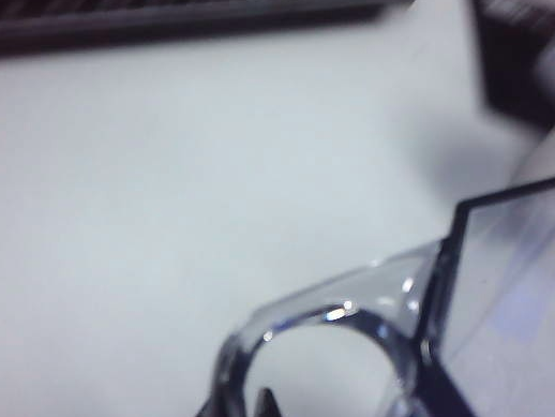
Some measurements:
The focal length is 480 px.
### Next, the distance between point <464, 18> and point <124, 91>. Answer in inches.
11.4

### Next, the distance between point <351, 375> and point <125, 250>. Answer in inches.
3.9

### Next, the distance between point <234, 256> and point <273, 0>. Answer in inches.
6.4

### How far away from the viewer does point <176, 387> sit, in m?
0.168

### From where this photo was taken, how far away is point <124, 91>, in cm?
24.7

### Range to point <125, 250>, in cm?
19.4

